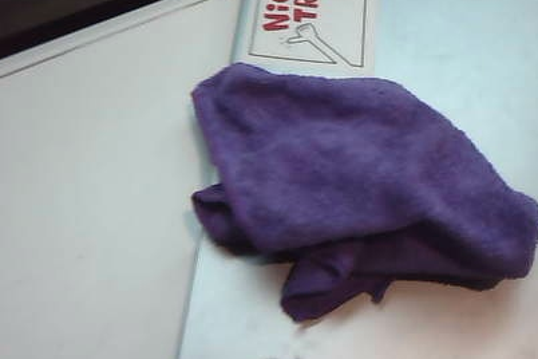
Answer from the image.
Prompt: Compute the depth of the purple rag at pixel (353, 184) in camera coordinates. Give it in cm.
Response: 30.1cm

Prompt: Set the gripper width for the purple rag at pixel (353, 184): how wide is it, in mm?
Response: 170mm

